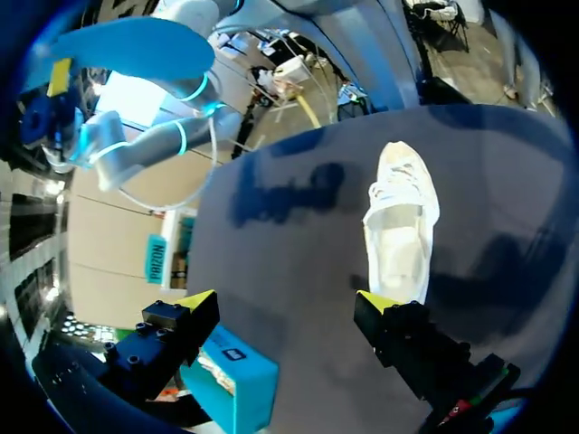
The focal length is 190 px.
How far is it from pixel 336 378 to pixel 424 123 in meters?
0.568

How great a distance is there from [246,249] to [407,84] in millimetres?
850

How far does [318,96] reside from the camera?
1.621m

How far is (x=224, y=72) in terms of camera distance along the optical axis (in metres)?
1.890

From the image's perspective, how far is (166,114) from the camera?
1505mm

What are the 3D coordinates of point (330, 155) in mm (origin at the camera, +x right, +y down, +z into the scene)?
(103, -160, 434)

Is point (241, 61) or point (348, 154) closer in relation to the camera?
point (348, 154)

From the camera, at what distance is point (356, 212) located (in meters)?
0.364

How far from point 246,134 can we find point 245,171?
1.947 metres

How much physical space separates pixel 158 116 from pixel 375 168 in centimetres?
212.5

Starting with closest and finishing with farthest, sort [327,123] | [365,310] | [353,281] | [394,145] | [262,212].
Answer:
[365,310]
[394,145]
[353,281]
[262,212]
[327,123]

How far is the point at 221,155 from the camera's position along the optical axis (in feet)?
6.918

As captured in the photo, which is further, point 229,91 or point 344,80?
point 229,91

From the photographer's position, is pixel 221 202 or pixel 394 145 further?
pixel 221 202

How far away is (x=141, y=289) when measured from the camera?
168.7 cm

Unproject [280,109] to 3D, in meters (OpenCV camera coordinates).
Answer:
(-0.093, -1.315, 1.981)

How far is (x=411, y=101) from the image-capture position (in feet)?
1.843

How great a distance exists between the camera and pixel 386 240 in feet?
0.786

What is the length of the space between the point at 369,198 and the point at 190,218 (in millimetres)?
1705

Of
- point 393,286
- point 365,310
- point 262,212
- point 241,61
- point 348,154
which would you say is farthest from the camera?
point 241,61

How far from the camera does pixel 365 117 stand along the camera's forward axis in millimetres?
386

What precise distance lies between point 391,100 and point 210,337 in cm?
107.5

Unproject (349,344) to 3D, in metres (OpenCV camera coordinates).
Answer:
(0.121, 0.239, 0.304)
